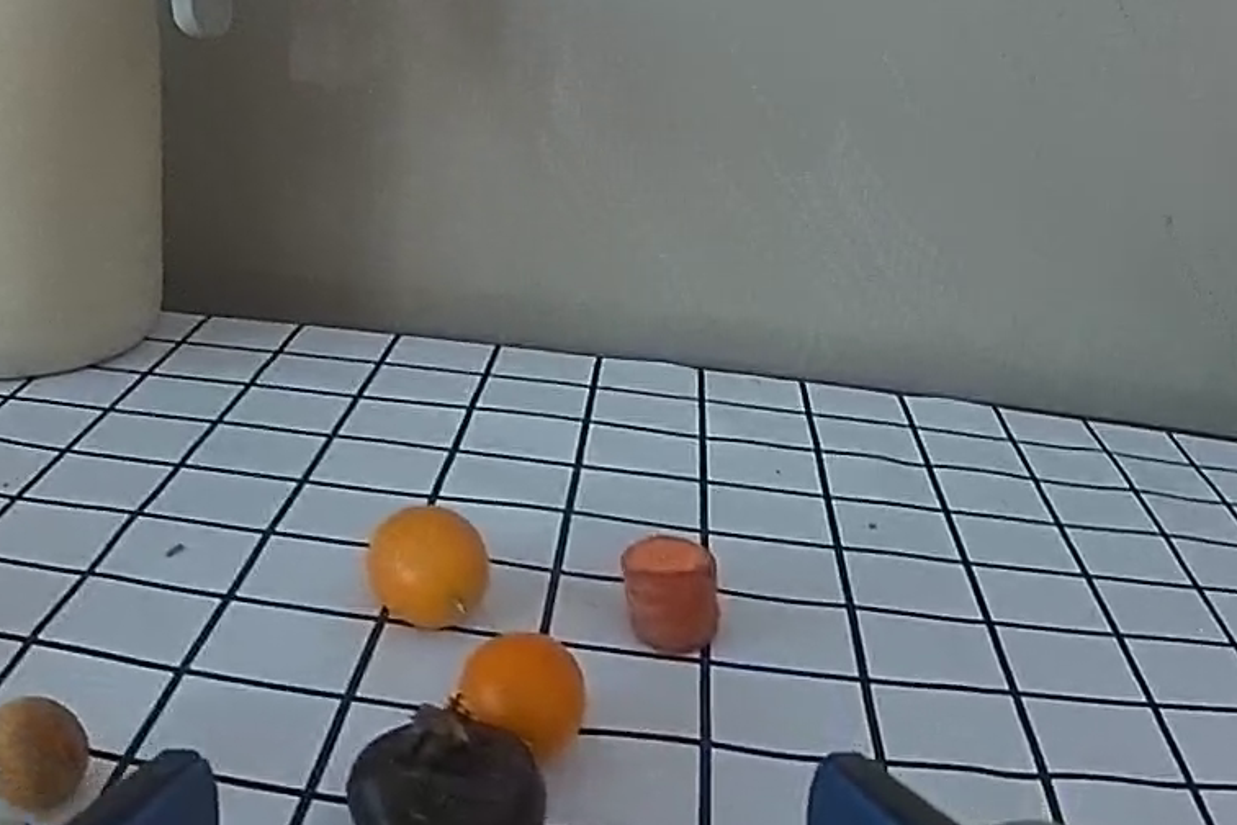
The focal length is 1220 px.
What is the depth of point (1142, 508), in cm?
45.5
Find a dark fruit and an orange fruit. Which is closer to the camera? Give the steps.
Dark fruit: at (444, 793), depth ≈ 25.2 cm
Orange fruit: at (426, 557), depth ≈ 33.8 cm
Compare the depths: 25.2 < 33.8
Closer: dark fruit
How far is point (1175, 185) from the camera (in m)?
0.516
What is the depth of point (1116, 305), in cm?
54.5
